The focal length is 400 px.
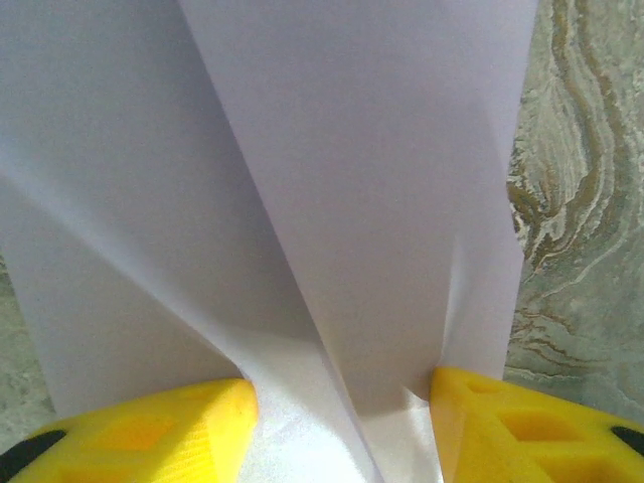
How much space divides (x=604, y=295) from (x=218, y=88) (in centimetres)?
12.1

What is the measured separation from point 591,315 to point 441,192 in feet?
0.240

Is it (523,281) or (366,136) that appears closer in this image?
(366,136)

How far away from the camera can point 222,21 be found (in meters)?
0.062

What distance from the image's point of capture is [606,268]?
4.45 inches

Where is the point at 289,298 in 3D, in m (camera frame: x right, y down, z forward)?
(-0.008, 0.012, 0.082)

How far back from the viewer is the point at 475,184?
0.088 meters

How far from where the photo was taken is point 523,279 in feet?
0.340

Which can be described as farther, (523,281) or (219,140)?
(523,281)

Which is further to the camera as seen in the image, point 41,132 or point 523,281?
point 523,281

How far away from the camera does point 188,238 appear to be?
0.237ft

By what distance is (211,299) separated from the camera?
0.255ft

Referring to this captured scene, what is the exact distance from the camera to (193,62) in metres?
0.063

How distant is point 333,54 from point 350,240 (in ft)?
0.116

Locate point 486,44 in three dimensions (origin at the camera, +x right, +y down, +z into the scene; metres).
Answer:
(0.031, -0.039, 0.077)

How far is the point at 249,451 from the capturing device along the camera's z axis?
9.2cm

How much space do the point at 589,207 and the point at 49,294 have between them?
0.403ft

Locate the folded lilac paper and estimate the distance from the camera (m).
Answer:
[352, 181], 0.078 m
